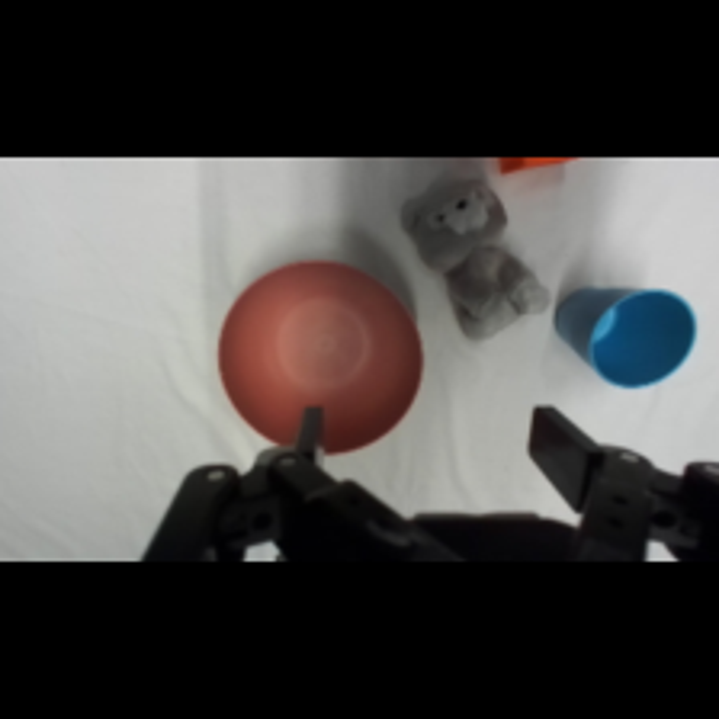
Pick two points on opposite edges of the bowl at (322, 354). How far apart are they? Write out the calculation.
Actual size ≈ 17.5 cm
Edge pixels: (248, 287), (389, 427)
Size in pixels = √((389 - 248)² + (427 - 287)²) = 199 px
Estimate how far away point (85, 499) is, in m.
0.45
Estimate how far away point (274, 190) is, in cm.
34.7
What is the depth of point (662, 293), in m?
0.29
